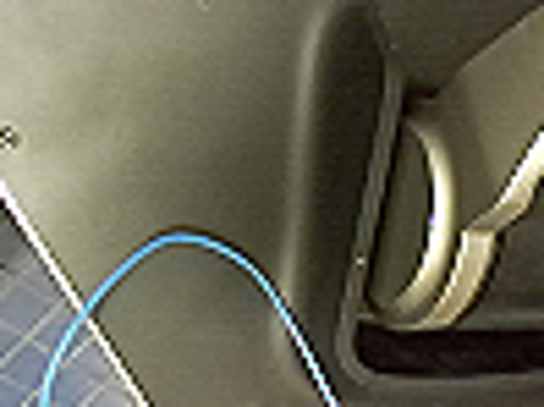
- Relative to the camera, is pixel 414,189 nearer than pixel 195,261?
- yes
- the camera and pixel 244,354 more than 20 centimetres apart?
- yes
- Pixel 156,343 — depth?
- ~27.7 centimetres
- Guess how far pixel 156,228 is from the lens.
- ~27.2 centimetres
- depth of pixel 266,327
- ~29.0 centimetres
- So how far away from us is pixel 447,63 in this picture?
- ~33.2 centimetres
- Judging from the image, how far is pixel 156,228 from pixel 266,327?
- ~8.5 centimetres
